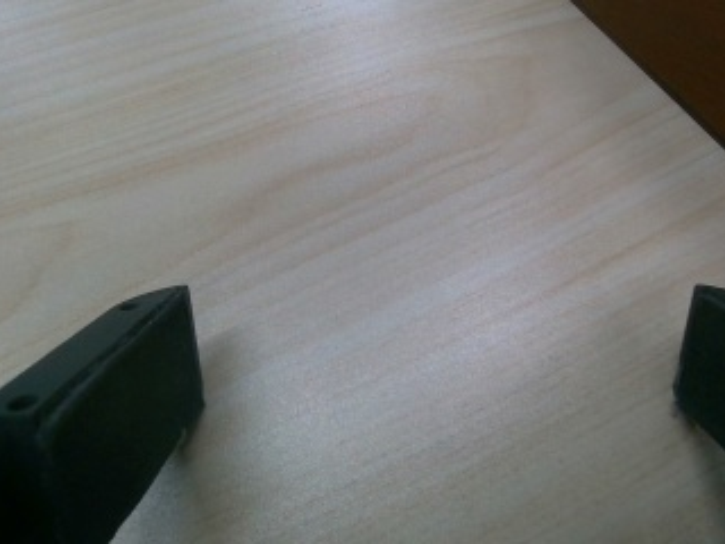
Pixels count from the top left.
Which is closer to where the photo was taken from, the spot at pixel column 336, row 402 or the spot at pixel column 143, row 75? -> spot at pixel column 336, row 402
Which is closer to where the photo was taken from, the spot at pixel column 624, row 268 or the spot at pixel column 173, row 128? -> spot at pixel column 624, row 268
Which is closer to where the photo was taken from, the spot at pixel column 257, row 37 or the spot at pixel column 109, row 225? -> spot at pixel column 109, row 225
